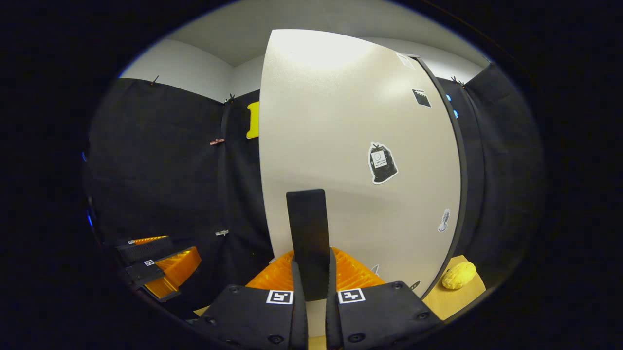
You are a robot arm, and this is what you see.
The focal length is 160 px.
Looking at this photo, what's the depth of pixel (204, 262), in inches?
The camera sees pixel (204, 262) at a depth of 32 inches.
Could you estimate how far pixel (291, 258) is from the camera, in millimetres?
Along the camera's viewing axis, pixel (291, 258) is 110 millimetres out.
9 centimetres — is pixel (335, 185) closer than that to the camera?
No.
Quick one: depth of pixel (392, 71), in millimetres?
The camera is separated from pixel (392, 71) by 113 millimetres.
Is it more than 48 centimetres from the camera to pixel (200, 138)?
Yes.
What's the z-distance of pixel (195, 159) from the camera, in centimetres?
The distance from the camera to pixel (195, 159) is 82 centimetres.
